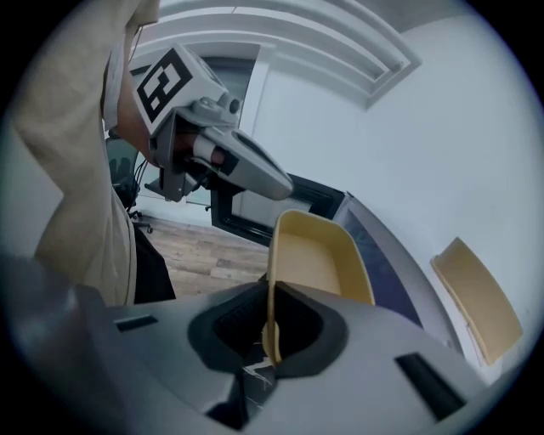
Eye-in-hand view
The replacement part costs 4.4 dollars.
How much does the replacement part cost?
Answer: It costs 4.4 dollars.
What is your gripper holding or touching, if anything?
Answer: My gripper is holding a pale yellow, open container.
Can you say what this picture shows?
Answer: It shows a fisheye view from my gripper with a pale yellow container at its jaws, while a person in beige clothing works a handheld device with a black-and-white marker on it.
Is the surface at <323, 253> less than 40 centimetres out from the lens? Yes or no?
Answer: Yes
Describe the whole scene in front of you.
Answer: A person in beige clothing stands on the left, with a grey and white handheld device carrying a square black-and-white marker. A pale yellow, open container is at the gripper's jaws in the middle, and another tan or yellow object is on the right. Behind them are white walls, a wood-look floor and a dark-framed opening.
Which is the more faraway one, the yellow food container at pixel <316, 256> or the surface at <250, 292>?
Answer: The yellow food container at pixel <316, 256>
